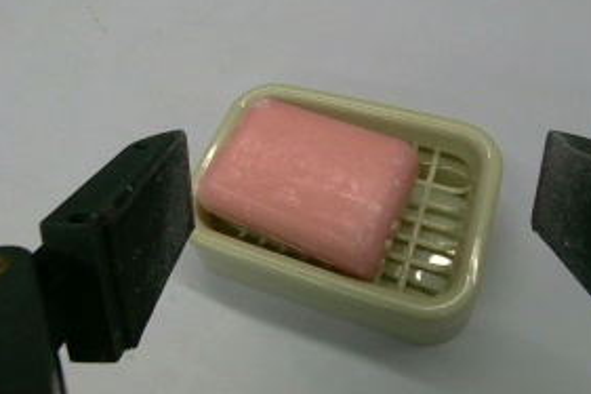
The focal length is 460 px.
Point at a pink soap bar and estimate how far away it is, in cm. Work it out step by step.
Location: (308, 180)
Endpoints: (222, 145), (397, 216)
Size in the image = sqrt((397 - 222)^2 + (216 - 145)^2) = 189 px
True size ≈ 7.4 cm
Distance from the camera = focal length * true size / size in the image = 460 * 7.4 / 189 = 18.0 cm
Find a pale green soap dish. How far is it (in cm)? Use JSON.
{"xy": [413, 304], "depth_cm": 15.5}
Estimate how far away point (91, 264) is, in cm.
6.5
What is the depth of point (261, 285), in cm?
18.8
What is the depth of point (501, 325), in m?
0.178
